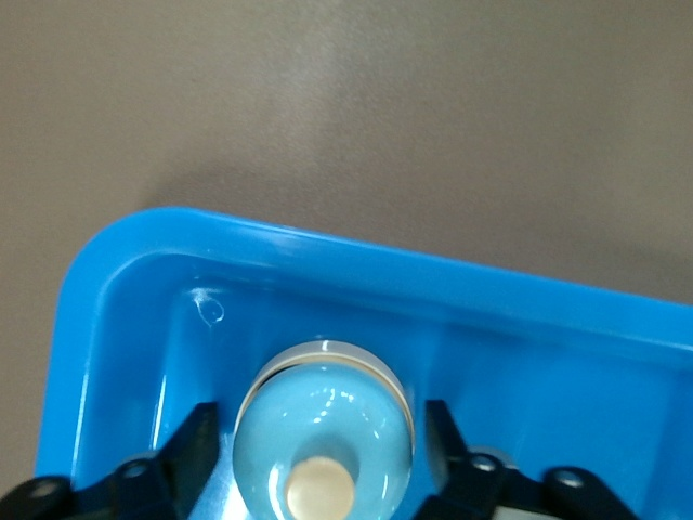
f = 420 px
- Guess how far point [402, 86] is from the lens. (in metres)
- Estimated at 0.149 metres.
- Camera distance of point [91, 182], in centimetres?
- Estimated at 15.1 centimetres.
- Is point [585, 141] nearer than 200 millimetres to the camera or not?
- Yes.
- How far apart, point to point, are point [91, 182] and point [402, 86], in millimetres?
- 118 millimetres
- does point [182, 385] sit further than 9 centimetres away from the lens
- Yes.
